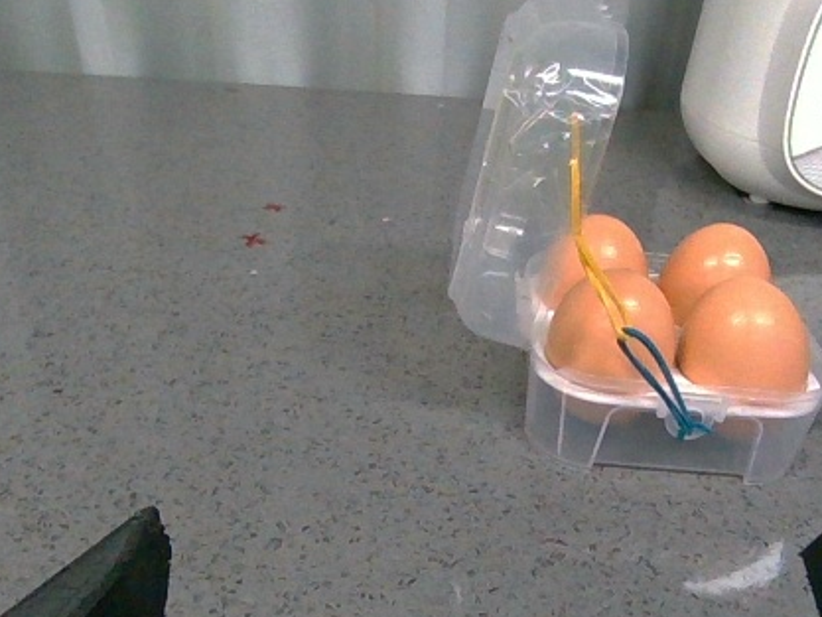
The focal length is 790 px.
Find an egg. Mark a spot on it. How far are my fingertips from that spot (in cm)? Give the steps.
Where the fingertips would meet: pixel (487, 538), depth: about 10.2 cm
Egg: pixel (746, 340), depth: about 24.8 cm
Forward = object depth - fingertip depth = 24.8 - 10.2 = 14.6 cm
Right of the fingertips: about 9.5 cm
Down from the fingertips: about -3.2 cm
Straight-line distance = sqrt(forward^2 + right^2 + down^2) = sqrt(14.6^2 + 9.5^2 + (-3.2)^2) = 17.7 cm
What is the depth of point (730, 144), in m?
0.486
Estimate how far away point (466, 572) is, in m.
0.226
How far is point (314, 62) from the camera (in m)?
0.714
